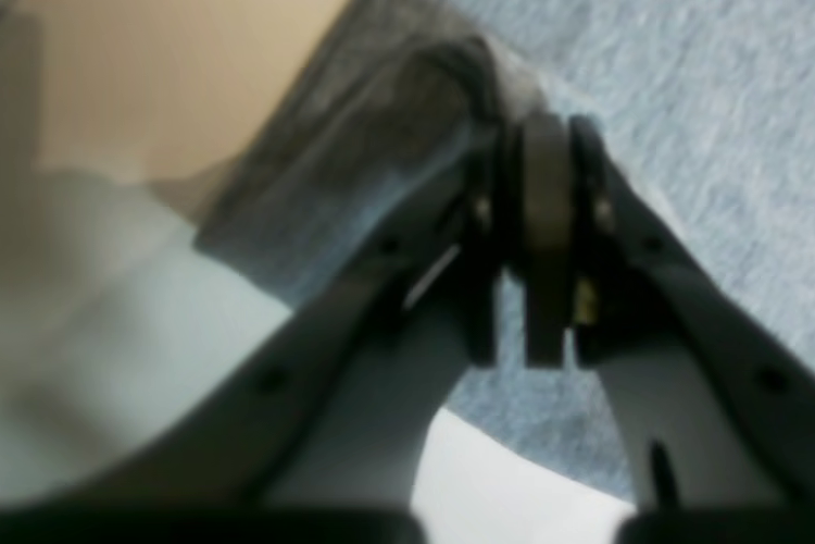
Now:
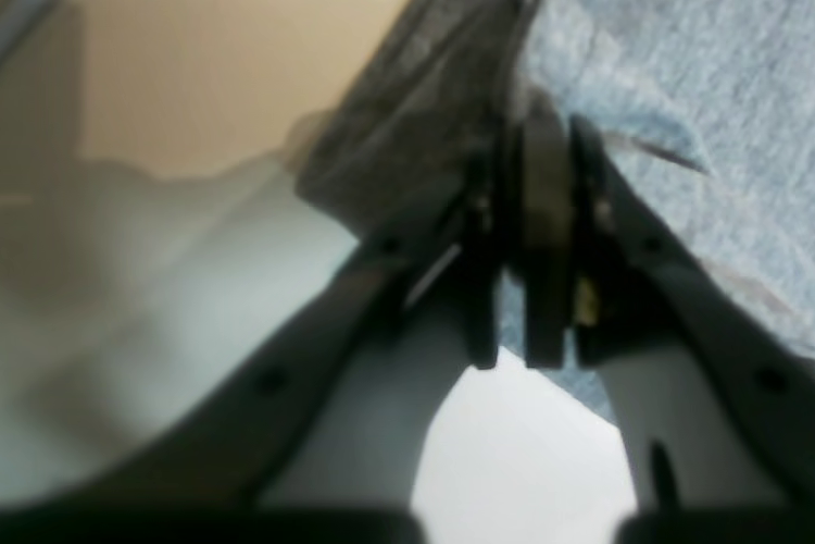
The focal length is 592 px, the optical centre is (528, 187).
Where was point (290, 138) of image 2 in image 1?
[194, 190]
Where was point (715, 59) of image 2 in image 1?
[613, 104]
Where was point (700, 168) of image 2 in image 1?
hidden
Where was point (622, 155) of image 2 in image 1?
hidden
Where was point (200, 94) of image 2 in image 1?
[101, 149]
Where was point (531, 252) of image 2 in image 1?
on the gripper
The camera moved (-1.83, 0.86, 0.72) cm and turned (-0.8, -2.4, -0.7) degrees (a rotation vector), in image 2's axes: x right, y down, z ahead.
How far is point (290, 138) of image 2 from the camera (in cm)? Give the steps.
Same point in image 1: (194, 190)
Lens distortion: small
Without the rotation = (194, 190) rotated by (0.8, 2.4, 0.7) degrees = (226, 178)
Parallax in x = 226 - 290 = -64 px
Pixels from centre = 226 - 528 = -302 px
Depth = (focal length · move right - pixels from centre · move ahead) / parallax = (592 · (-1.83) - (-302) · 0.72) / (-64) = (-1083.36 - (-217.44)) / (-64) = -865.92 / (-64) = 13.5 cm
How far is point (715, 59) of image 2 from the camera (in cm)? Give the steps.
Same point in image 1: (613, 104)
Lens distortion: small
Without the rotation = (613, 104) rotated by (0.8, 2.4, 0.7) degrees = (640, 96)
Parallax in x = 640 - 715 = -75 px
Pixels from centre = 640 - 528 = 112 px
Depth = (focal length · move right - pixels from centre · move ahead) / parallax = (592 · (-1.83) - 112 · 0.72) / (-75) = (-1083.36 - 80.64) / (-75) = -1164 / (-75) = 15.5 cm
